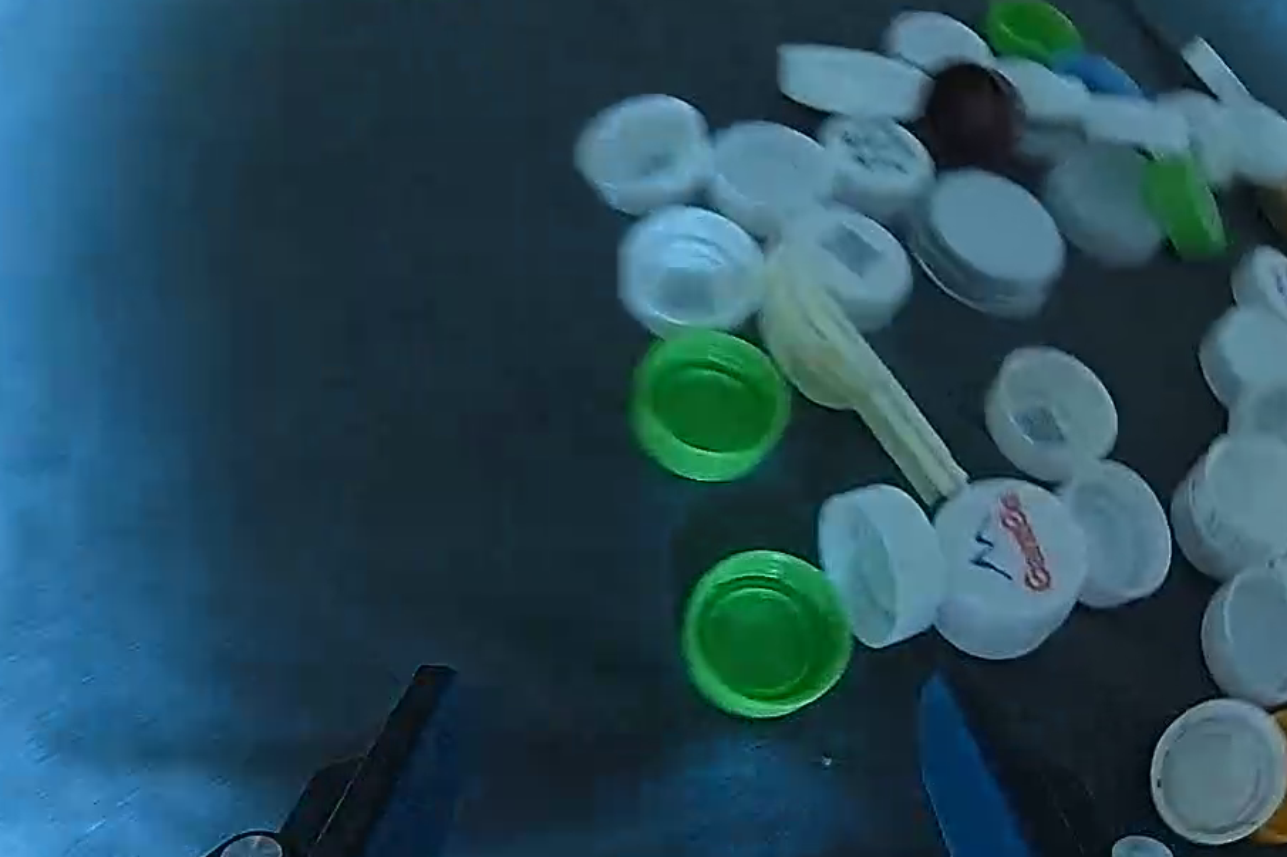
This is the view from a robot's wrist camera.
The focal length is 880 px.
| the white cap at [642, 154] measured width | 2.9 cm |
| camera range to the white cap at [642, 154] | 18.0 cm |
